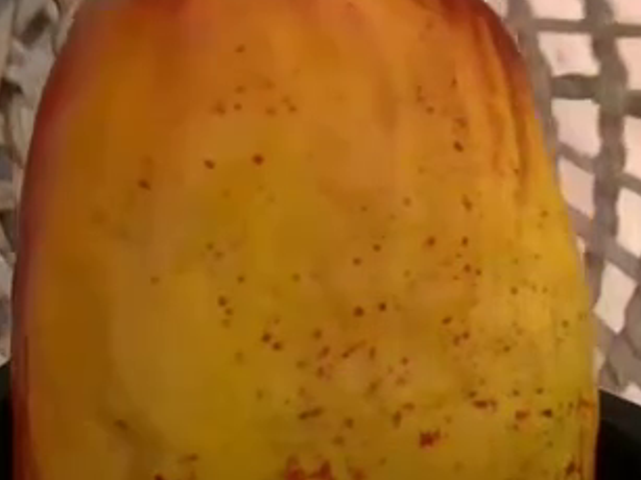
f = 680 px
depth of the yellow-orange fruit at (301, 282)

approximately 66 millimeters

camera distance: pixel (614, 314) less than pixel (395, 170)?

no

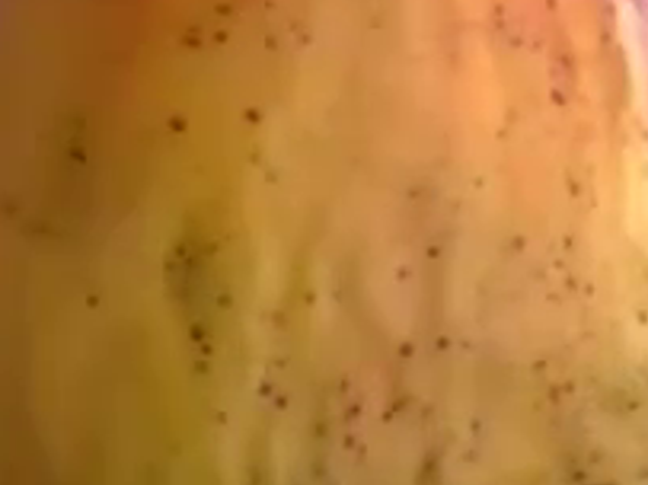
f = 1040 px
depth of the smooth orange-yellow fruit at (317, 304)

approximately 68 millimeters

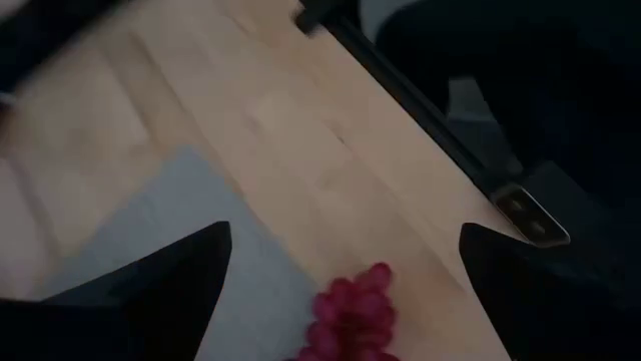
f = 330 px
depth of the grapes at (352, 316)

approximately 222 millimeters

